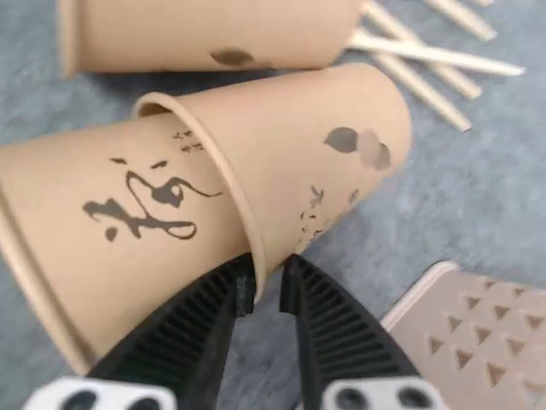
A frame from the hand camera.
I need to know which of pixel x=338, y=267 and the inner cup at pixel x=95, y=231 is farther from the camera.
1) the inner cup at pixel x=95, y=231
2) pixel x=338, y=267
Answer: 2
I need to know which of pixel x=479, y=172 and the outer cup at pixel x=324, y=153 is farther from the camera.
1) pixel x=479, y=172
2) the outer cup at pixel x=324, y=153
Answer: 1
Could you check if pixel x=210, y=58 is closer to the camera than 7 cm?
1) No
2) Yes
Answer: 1
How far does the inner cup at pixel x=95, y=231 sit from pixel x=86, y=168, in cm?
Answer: 1.8 cm
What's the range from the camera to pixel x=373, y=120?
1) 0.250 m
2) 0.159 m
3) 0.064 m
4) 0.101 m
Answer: 2
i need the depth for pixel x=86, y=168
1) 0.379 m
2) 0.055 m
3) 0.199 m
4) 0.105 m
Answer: 4
